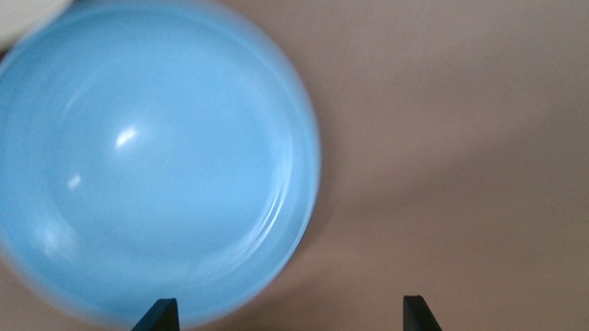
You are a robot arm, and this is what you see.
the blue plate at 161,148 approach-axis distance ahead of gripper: 82 mm.
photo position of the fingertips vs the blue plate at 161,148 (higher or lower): Lower.
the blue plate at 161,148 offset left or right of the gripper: Left 86 mm.
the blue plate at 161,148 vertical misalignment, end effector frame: Up 59 mm.
